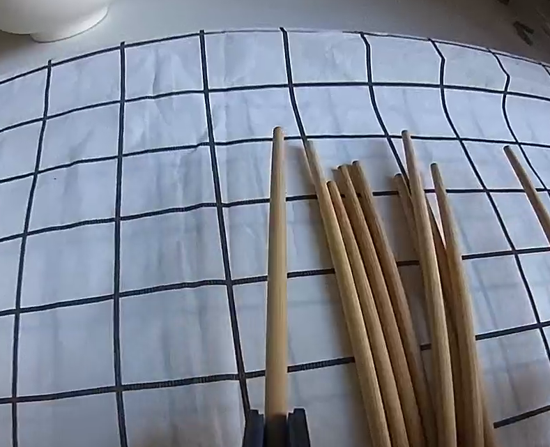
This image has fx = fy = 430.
> Can you tell me whether the surface at (172, 445) or the surface at (368, 51) is closer to the camera? Use a full sentence.
Looking at the surface at (172, 445) and the surface at (368, 51), what sits nearer the lens is the surface at (172, 445).
> How distant is the surface at (368, 51) from the surface at (172, 445)? Use a full sentence.
The segment joining the surface at (172, 445) and the surface at (368, 51) has a length of 22.7 centimeters.
> Estimate how far from the lens the surface at (461, 427) is. Use a full sentence.
The distance between the lens and the surface at (461, 427) is 13.6 centimeters.
> From where the camera sits, does the surface at (62, 48) lie nearer than the surface at (221, 368)?
Nope
> How far does the surface at (67, 436) lie from the point of view of this shot? Use a full sentence.
The range from the camera to the surface at (67, 436) is 13.0 centimeters.
> Distance of the surface at (221, 368) relative to the surface at (62, 48)? Use a full sentence.
Measured in 3D, the distance from the surface at (62, 48) to the surface at (221, 368) is 26.9 centimeters.
> how far away is the surface at (151, 43) from the camera in this shot
Use a full sentence.
The distance from the camera to the surface at (151, 43) is 23.1 centimeters.
> How far is the surface at (151, 43) away from the surface at (67, 436)? Reply in plain English.
Straight-line distance, the surface at (151, 43) to the surface at (67, 436): 21.0 centimeters.
